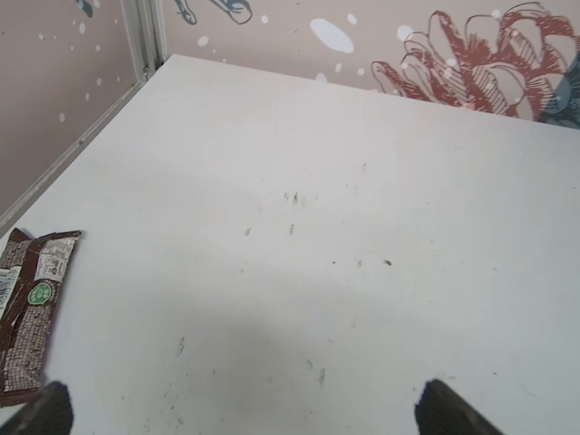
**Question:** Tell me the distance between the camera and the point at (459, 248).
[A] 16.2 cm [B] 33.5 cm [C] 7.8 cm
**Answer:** B

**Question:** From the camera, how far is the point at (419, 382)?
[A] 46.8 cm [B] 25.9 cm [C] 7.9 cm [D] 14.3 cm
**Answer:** B

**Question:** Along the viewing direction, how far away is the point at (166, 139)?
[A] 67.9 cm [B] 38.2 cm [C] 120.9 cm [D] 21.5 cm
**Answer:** B

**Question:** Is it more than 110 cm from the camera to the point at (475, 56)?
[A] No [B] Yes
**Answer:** A

